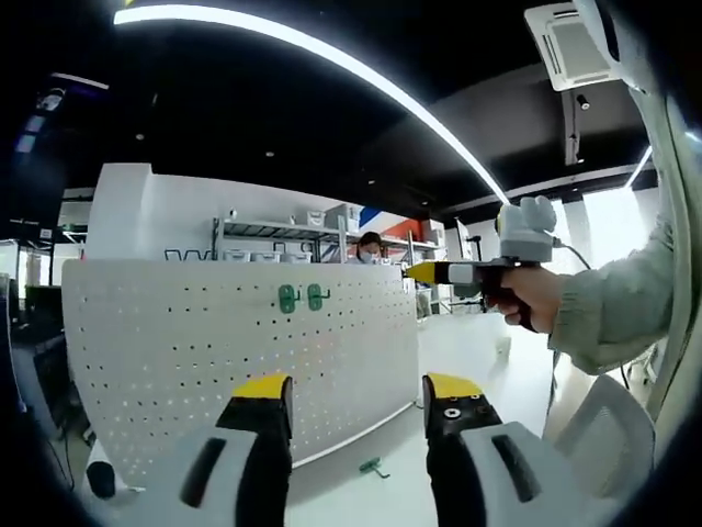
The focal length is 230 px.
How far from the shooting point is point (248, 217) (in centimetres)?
274.3

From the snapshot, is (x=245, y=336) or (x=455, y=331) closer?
(x=245, y=336)

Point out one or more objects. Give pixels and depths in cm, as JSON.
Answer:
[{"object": "white table", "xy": [460, 350], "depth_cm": 92.3}, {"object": "upright pegboard", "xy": [197, 339], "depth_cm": 24.6}]

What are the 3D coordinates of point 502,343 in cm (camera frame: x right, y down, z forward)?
(55.1, 28.1, 70.7)

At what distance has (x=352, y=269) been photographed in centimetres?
44.1

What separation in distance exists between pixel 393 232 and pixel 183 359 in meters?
4.73

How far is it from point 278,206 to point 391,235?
8.119 ft

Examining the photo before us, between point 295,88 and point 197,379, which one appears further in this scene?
point 295,88

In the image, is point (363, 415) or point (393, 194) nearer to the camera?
point (363, 415)

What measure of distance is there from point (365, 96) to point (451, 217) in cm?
398.8

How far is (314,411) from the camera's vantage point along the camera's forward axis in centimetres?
34.6

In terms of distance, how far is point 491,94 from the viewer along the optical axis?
1.73m

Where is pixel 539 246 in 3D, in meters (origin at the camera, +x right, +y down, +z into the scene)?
(0.193, -0.022, 0.187)

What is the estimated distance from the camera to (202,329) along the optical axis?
252mm

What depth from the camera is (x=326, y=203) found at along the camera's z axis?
142.40 inches

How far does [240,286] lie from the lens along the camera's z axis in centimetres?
29.7

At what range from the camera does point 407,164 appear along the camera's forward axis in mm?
3227

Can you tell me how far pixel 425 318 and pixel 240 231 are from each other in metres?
2.18
